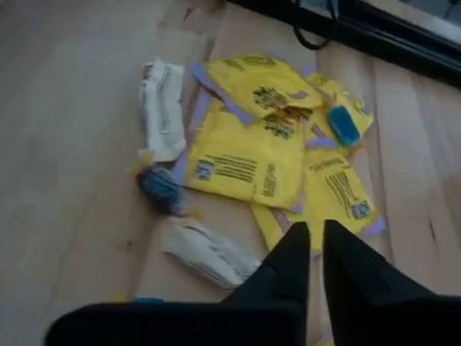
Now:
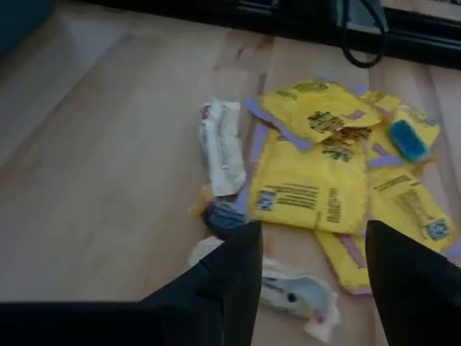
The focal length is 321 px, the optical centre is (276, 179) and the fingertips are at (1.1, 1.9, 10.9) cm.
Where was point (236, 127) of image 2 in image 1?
[179, 92]
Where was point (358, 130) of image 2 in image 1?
[300, 110]
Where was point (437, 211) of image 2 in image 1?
[362, 193]
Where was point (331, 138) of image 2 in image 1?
[274, 115]
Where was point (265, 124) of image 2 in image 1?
[209, 93]
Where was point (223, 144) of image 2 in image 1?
[163, 108]
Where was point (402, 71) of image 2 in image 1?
[347, 58]
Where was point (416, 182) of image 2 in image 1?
[347, 166]
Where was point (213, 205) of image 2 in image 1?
[150, 170]
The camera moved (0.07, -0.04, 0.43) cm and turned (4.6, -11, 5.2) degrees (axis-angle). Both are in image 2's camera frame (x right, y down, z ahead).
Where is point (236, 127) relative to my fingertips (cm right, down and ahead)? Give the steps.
In image 1: (179, 92)
Lens distortion: small
Corrected for the turn = (179, 92) rotated by (-4.6, 11, -5.2) degrees = (238, 128)
Shift in x = 238 − 236 = 2 px, too small to triangulate
Depth ≈ 22.1 cm
Right of the camera = (x − centre x) × depth / focal length = (236 − 276) × 22.1 / 321 = -2.8 cm
Down from the camera = (y − centre y) × depth / focal length = (127 − 179) × 22.1 / 321 = -3.6 cm
From the fingertips = (right, down, depth) − fingertips = (-2.8, -3.6, 22.1) − (1.1, 1.9, 10.9) = (-3.9, -5.5, 11.2) cm
Between the fingers? no
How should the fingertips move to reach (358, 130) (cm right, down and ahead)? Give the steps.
In image 1: (300, 110)
Lens distortion: small
Corrected for the turn = (300, 110) rotated by (-4.6, 11, -5.2) degrees = (357, 130)
Shift in x = 357 − 358 = -1 px, too small to triangulate
Depth ≈ 23.1 cm
Right of the camera = (x − centre x) × depth / focal length = (358 − 276) × 23.1 / 321 = 5.9 cm
Down from the camera = (y − centre y) × depth / focal length = (130 − 179) × 23.1 / 321 = -3.5 cm
From the fingertips = (right, down, depth) − fingertips = (5.9, -3.5, 23.1) − (1.1, 1.9, 10.9) = (4.8, -5.4, 12.2) cm
Between the fingers? no
